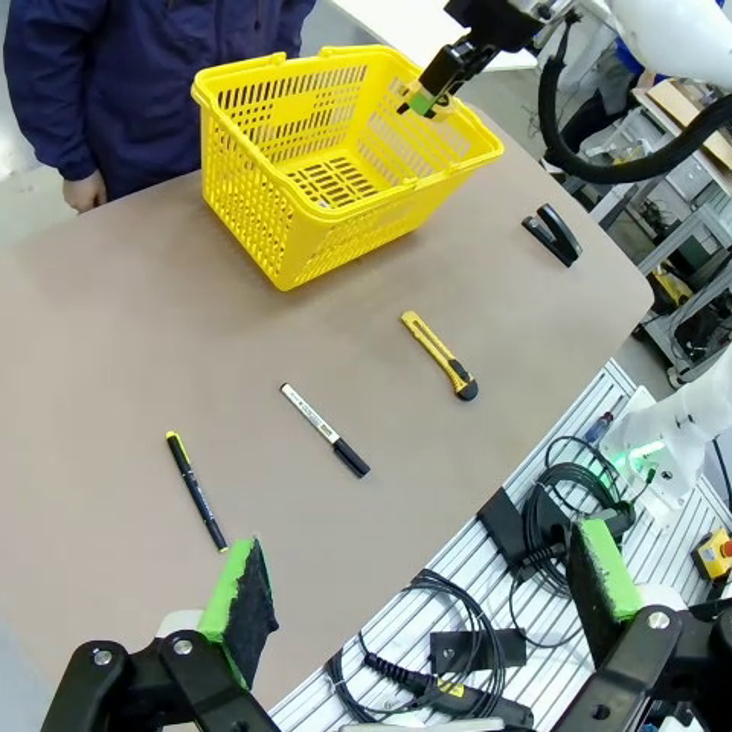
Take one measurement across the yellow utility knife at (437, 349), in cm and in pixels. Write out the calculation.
True size ≈ 14.5 cm
Edge pixels: (409, 311), (473, 398)
Apparent size = √((473 - 409)² + (398 - 311)²) = 108 px
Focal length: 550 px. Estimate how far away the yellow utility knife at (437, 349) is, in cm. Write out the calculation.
Distance from the camera = focal length × true size / apparent size = 550 × 14.5 / 108 = 73.8 cm
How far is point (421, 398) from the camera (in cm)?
69.2
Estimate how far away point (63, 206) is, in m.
1.604
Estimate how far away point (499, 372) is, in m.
0.766
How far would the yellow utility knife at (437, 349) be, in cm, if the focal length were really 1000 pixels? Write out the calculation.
Distance from the camera = focal length × true size / apparent size = 1000 × 14.5 / 108 = 134.3 cm
